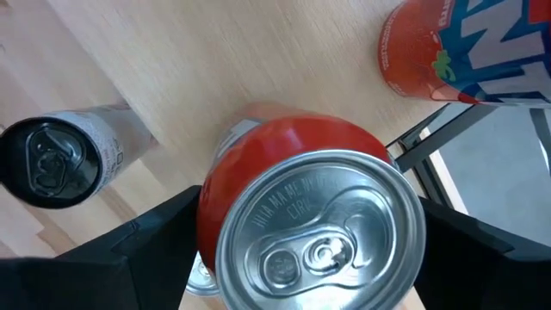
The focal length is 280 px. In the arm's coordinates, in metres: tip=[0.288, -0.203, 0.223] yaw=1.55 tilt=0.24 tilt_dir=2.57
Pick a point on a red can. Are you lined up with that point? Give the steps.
Red can: at (323, 232)
Spot straight below the gripper: (300, 199)
Error right in the image ≈ -0.001 m
Error up in the image ≈ 0.003 m
Image right, in the arm's axes = (cos(yaw), sin(yaw)) = (cos(1.55), sin(1.55)) = (0.021, 1.000)
Image up, in the arm's axes = (-sin(yaw), cos(yaw)) = (-1.000, 0.021)
Move = error right × image right + error up × image up = -0.001 × (0.021, 1.000) + 0.003 × (-1.000, 0.021) = (-0.003, -0.001) m
Goal = tip + move = (0.288, -0.203) + (-0.003, -0.001) = (0.285, -0.204) m
Distance to move = √((-0.003)² + (-0.001)²) = 0.003 m
Lined up (within 0.02 m)? 0.003 < 0.02, so yes
